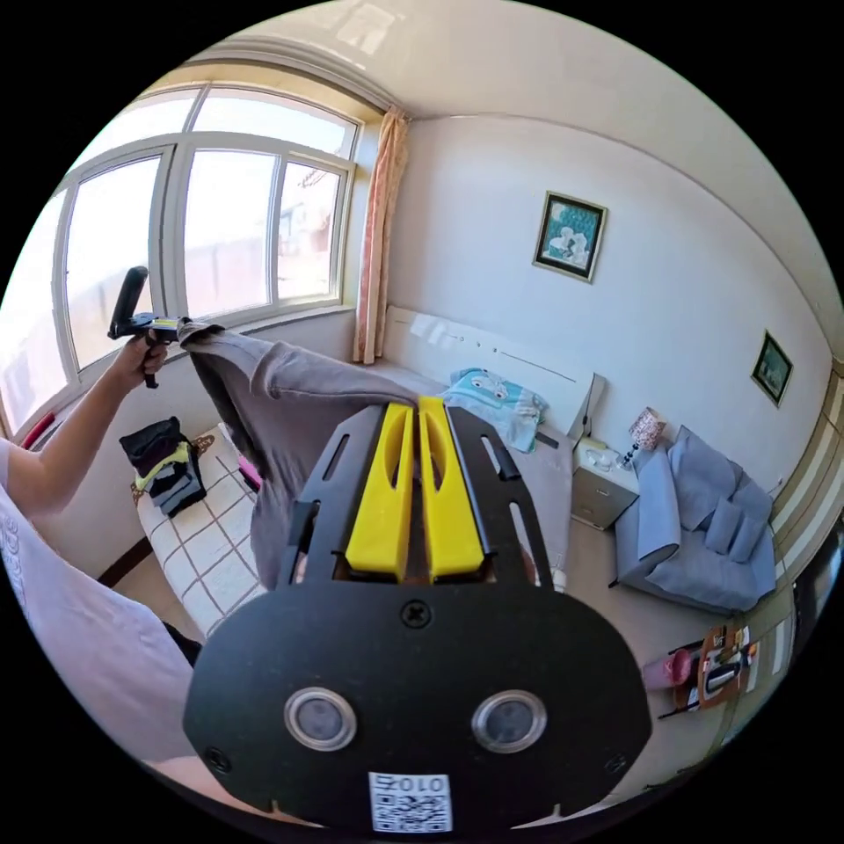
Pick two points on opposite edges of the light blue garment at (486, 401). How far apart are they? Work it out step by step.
Physical size ≈ 80.3 cm
Opposite edges: (451, 383), (537, 427)
Size in pixels = √((537 − 451)² + (427 − 383)²) = 97 px
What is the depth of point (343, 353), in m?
2.294
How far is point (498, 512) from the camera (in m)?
0.071
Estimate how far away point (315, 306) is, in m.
1.991
